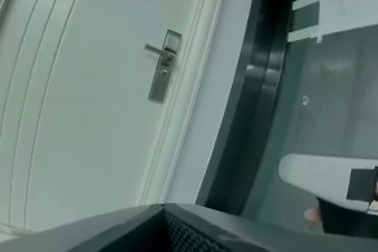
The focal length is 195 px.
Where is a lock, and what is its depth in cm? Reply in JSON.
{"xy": [163, 67], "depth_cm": 88.1}
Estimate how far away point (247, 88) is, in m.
0.91
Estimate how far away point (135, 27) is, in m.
0.83
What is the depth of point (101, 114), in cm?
83.3
